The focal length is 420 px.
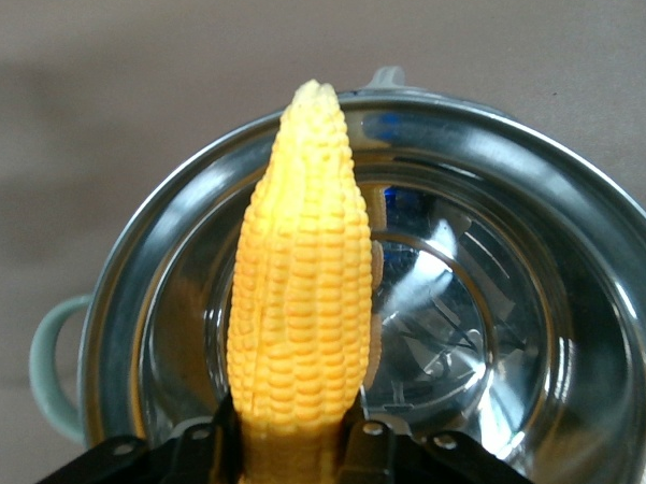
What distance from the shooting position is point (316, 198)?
0.12 metres

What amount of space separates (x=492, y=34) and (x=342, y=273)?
0.710 ft

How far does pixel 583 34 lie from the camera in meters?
0.25

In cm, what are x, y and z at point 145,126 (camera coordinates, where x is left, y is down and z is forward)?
(12.7, -8.3, 29.9)

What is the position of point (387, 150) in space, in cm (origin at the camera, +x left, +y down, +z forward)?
(-2.6, -3.6, 16.5)

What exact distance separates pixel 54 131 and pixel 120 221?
8.5 cm

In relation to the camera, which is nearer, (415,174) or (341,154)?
(341,154)

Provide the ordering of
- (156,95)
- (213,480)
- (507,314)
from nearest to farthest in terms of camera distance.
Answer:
(213,480) < (507,314) < (156,95)

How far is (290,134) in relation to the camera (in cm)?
12.7

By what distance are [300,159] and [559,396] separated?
0.17m

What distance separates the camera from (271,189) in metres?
0.12

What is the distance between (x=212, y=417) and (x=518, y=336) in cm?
16.0

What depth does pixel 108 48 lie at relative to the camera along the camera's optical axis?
0.982 feet

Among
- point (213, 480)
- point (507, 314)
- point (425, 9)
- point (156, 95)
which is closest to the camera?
point (213, 480)

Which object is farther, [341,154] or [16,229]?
[16,229]

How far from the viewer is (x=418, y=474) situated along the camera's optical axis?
0.341 ft

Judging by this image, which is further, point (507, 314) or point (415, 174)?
point (507, 314)

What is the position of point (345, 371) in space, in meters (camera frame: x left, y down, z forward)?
(-0.007, 0.040, 0.127)

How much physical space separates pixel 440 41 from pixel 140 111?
211 millimetres

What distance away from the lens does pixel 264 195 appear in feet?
0.41

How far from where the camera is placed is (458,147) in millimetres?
154

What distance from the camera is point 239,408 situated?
13.0 centimetres

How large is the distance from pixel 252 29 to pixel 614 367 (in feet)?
0.93
